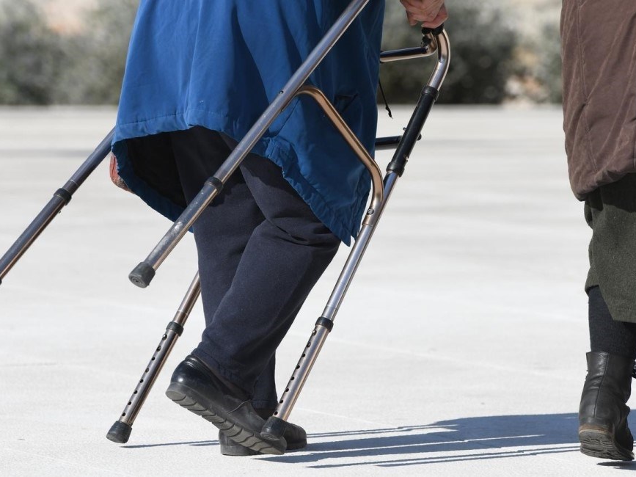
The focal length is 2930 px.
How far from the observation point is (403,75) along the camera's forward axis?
6561cm

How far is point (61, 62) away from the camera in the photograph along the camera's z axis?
223 feet

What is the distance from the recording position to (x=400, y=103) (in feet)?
215

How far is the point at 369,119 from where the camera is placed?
26.2ft

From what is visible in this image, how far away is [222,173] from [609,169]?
111cm

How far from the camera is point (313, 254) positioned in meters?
7.75

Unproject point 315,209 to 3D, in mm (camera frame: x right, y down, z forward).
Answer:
(-8, -75, 7559)

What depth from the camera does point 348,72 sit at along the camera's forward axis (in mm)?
7898

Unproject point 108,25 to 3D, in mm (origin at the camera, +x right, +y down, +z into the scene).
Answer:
(-4890, -4967, 68258)

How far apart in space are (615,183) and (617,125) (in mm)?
219

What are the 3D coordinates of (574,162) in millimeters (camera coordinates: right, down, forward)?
(701, -208, 8007)

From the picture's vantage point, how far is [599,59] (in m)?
7.77

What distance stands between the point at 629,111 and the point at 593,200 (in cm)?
53

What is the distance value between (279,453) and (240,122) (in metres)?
0.96

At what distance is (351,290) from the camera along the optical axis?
14749mm

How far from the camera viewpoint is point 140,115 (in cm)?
780

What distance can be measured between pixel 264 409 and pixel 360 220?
2.21ft

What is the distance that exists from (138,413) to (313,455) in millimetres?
514
